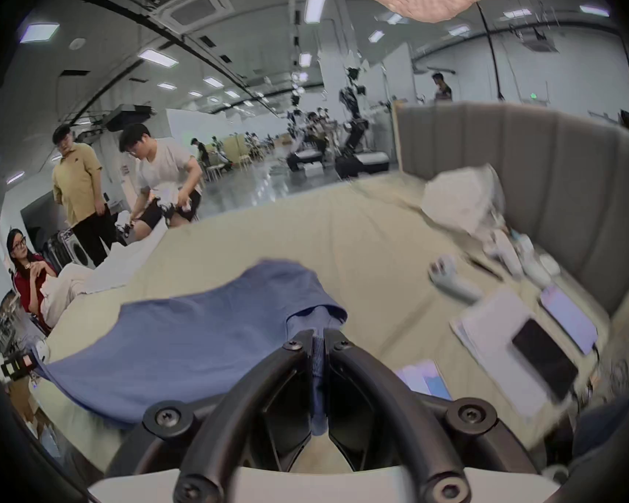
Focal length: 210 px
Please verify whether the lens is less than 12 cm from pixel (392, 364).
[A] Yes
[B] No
[B] No
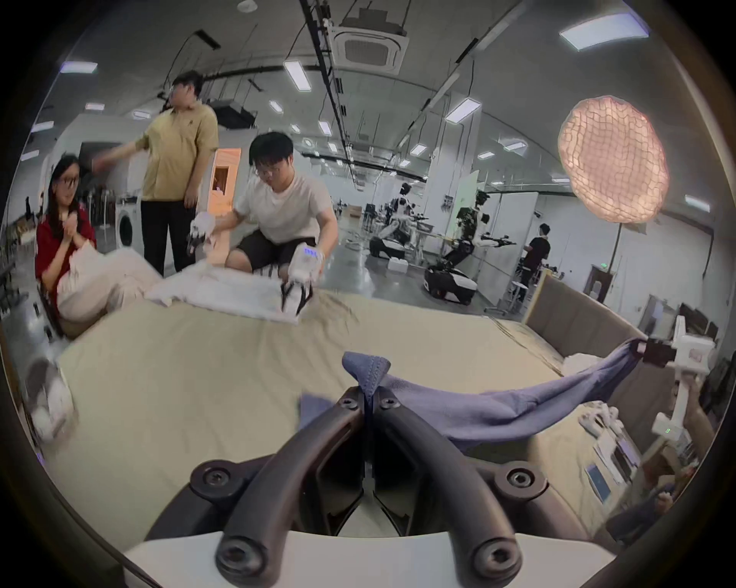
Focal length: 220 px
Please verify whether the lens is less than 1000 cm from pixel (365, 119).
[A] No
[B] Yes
[B] Yes
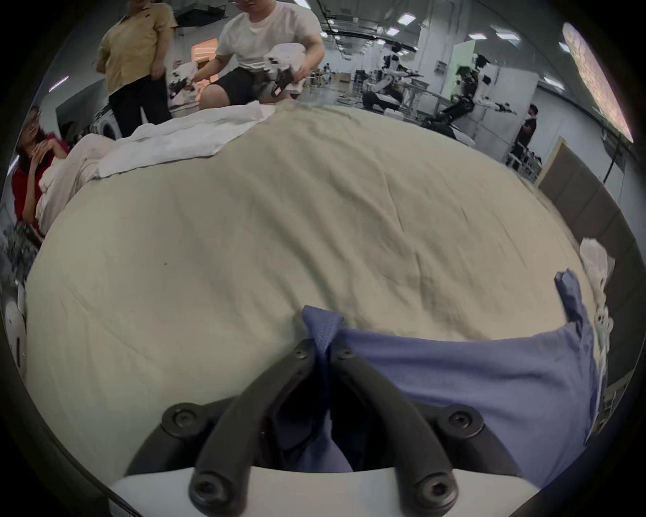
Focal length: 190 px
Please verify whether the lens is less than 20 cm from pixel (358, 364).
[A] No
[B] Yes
[B] Yes
